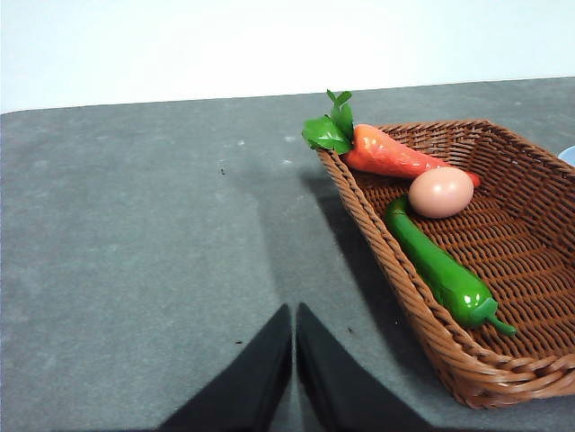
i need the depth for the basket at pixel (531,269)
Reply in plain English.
The camera is 32.0 centimetres from the basket at pixel (531,269).

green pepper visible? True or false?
True.

